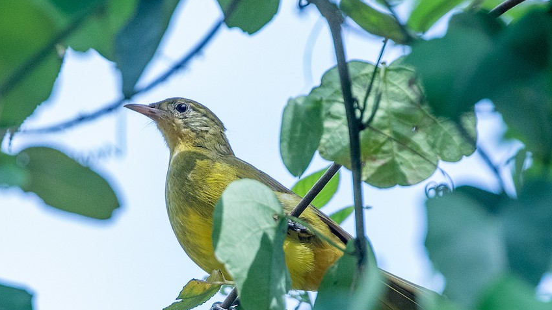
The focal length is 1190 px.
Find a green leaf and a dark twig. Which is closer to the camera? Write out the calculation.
Green leaf: pixel (387, 127), depth ≈ 62.4 cm
Dark twig: pixel (155, 81), depth ≈ 49.0 cm
Compare the depths: 49.0 < 62.4
Closer: dark twig
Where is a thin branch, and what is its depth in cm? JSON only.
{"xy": [347, 101], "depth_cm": 49.2}
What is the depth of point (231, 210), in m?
0.49
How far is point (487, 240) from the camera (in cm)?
42.9
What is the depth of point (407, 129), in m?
0.62
